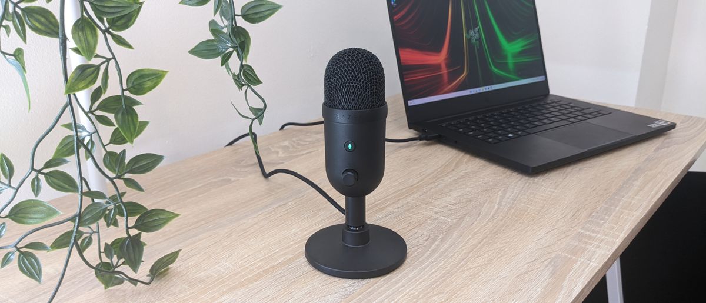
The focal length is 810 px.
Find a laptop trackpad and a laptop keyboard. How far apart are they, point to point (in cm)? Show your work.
Laptop trackpad: at (585, 135), depth ≈ 105.8 cm
Laptop keyboard: at (523, 120), depth ≈ 111.7 cm
Offset across the image ≈ 7.2 cm
Depth offset = 111.7 − 105.8 = 5.9 cm
Total distance = √(offset across the image² + depth offset²) = √(7.2² + 5.9²) = 9.3 cm
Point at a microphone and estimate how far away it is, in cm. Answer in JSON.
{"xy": [353, 169], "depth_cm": 75.2}
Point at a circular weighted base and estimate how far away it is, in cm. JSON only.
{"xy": [356, 256], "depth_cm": 78.0}
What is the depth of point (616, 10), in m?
1.462
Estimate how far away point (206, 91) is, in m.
1.072
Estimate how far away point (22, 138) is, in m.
0.903
